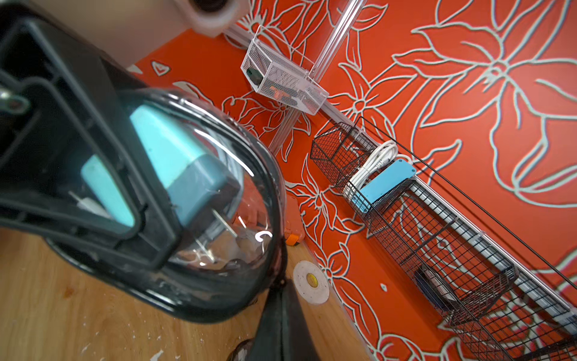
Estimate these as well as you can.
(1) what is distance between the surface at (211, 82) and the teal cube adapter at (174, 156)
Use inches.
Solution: 25.2 in.
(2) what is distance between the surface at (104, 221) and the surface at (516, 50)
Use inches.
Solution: 27.0 in.
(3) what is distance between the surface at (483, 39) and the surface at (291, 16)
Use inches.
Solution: 18.9 in.
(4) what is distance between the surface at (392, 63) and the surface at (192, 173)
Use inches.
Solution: 27.3 in.
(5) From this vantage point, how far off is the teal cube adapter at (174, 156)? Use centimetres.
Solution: 7.7 cm.
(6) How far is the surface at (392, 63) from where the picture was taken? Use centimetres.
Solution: 58.8 cm.
